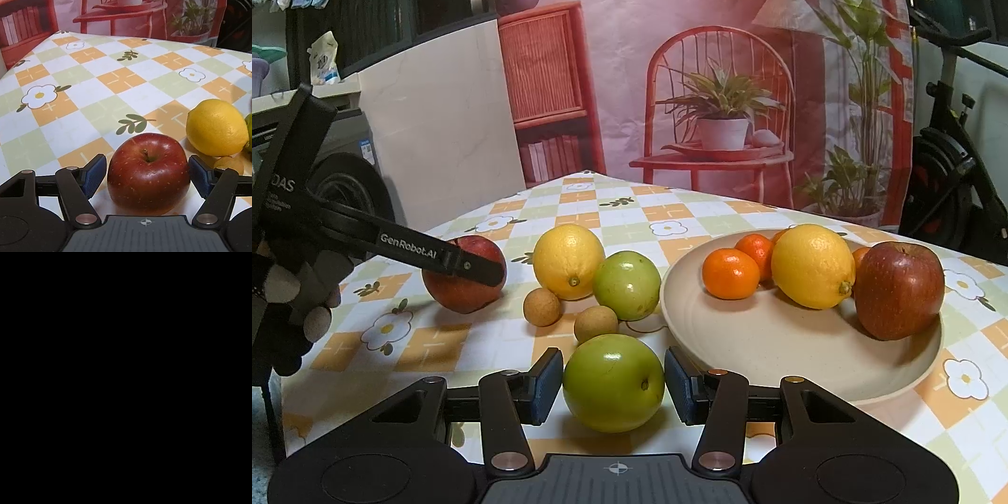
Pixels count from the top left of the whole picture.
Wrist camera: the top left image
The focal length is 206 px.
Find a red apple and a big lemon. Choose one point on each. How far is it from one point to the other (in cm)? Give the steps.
Red apple: at (148, 173), depth ≈ 11.7 cm
Big lemon: at (216, 128), depth ≈ 17.5 cm
Offset across the image ≈ 6.4 cm
Depth offset = 17.5 - 11.7 = 5.8 cm
Total distance = √(offset across the image² + depth offset²) = √(6.4² + 5.8²) = 8.6 cm
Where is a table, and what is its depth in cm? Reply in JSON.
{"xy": [85, 78], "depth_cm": 30.3}
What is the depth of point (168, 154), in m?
0.131
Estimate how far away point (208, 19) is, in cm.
110.7
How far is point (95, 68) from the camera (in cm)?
32.8
